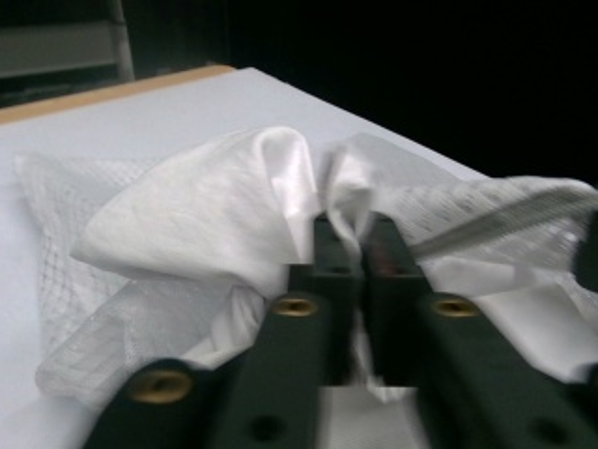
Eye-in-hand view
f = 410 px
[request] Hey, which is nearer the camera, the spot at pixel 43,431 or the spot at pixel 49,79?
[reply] The spot at pixel 43,431.
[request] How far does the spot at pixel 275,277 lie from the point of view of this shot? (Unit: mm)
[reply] About 106 mm.
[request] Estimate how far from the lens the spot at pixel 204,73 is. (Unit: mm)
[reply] About 499 mm.
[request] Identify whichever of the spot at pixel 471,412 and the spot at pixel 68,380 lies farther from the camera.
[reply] The spot at pixel 68,380.
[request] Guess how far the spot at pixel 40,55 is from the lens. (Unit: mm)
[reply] About 1379 mm.
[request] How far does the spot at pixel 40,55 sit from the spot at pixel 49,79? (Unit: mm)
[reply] About 81 mm.
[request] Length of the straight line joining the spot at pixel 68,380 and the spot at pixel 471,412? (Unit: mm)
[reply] About 174 mm.
